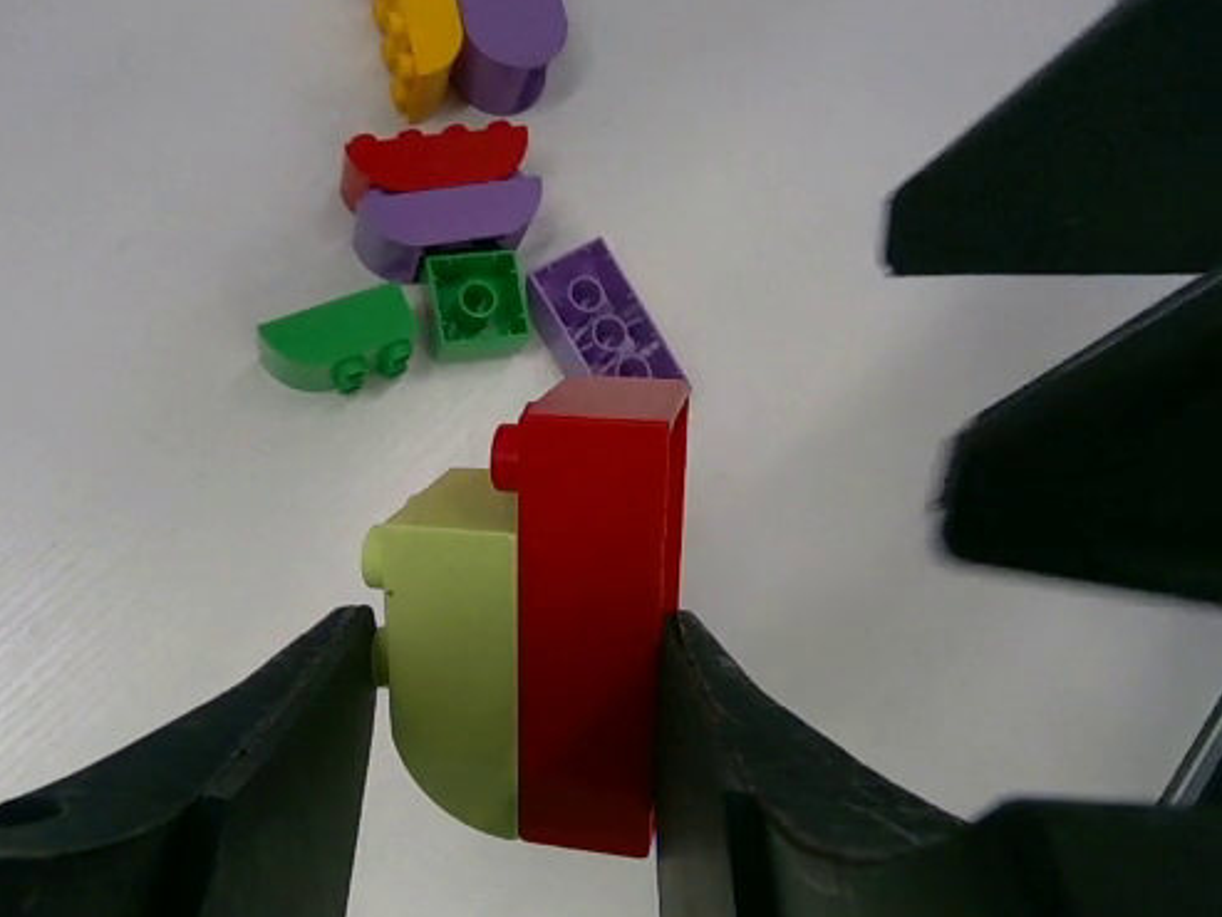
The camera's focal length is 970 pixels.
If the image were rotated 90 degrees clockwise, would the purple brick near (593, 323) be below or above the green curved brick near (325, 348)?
below
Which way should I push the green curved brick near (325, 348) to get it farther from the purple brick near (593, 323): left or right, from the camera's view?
left
